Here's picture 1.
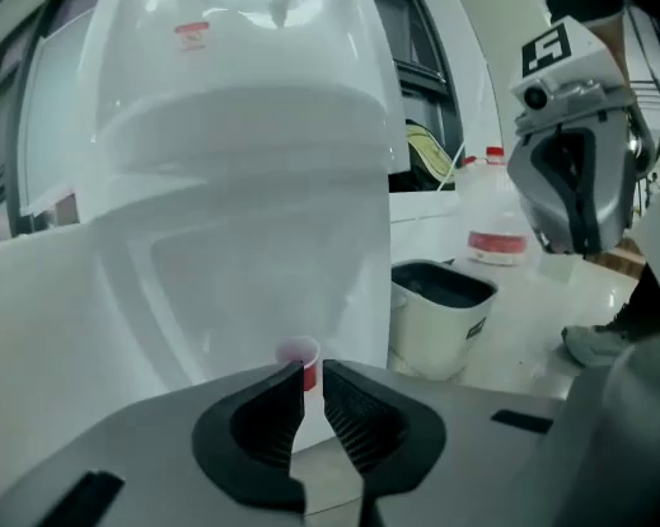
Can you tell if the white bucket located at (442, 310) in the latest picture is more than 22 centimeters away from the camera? Yes.
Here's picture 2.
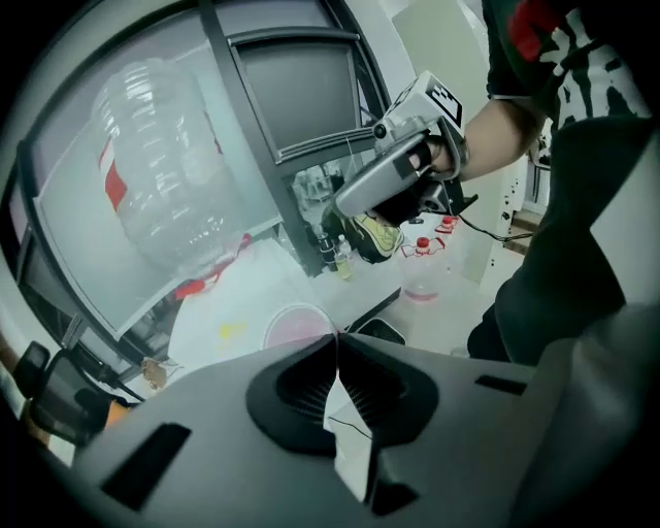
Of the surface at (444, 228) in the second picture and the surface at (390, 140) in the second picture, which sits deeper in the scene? The surface at (444, 228) in the second picture.
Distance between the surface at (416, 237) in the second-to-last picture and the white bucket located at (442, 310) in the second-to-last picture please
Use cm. 42.2 centimeters.
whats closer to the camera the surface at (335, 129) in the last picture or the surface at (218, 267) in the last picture The surface at (218, 267) in the last picture.
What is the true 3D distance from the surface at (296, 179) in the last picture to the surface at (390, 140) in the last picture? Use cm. 79.5 centimeters.
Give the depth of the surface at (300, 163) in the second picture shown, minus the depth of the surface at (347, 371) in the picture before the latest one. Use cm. 63.9 centimeters.
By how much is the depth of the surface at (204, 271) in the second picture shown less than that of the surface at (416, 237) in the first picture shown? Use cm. 42.9 centimeters.
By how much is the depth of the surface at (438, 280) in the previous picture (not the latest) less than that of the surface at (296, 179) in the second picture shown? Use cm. 35.0 centimeters.
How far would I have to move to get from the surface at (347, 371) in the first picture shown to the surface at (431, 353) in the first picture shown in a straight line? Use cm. 36.7 centimeters.
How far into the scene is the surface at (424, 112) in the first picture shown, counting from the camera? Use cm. 103.5 centimeters.
